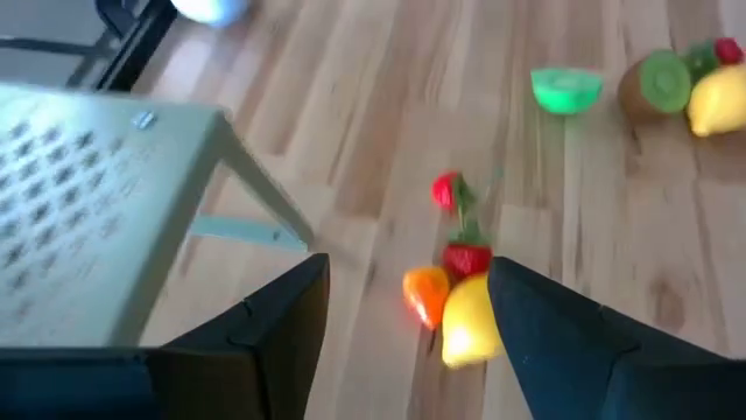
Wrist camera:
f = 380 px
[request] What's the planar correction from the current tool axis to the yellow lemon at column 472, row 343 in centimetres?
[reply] Right 4.5 centimeters and down 8.8 centimeters.
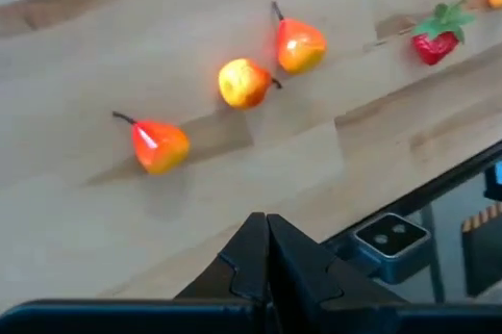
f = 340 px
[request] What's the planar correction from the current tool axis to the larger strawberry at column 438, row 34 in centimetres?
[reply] Right 14.6 centimeters and up 6.6 centimeters.
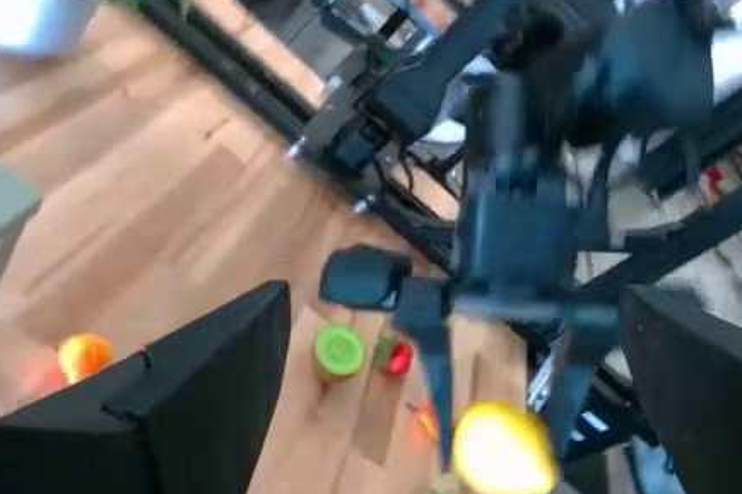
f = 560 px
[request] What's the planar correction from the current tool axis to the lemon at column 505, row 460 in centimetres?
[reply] Right 3.6 centimeters and down 13.3 centimeters.
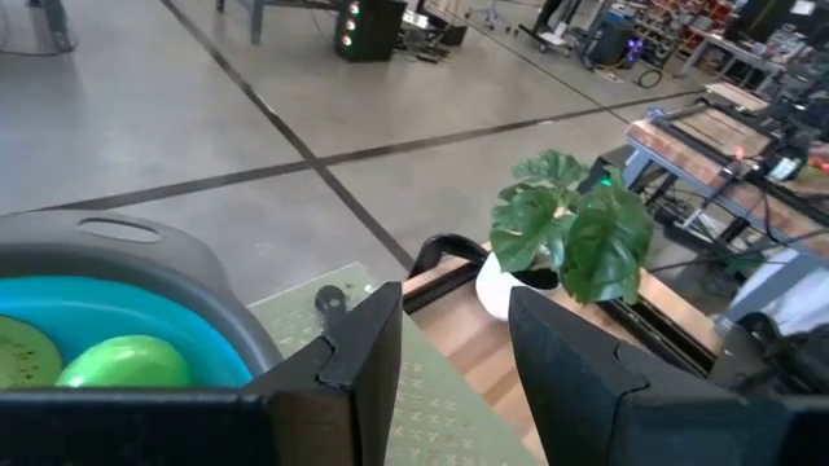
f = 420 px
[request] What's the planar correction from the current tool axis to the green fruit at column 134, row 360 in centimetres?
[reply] Left 12.2 centimeters and down 4.7 centimeters.
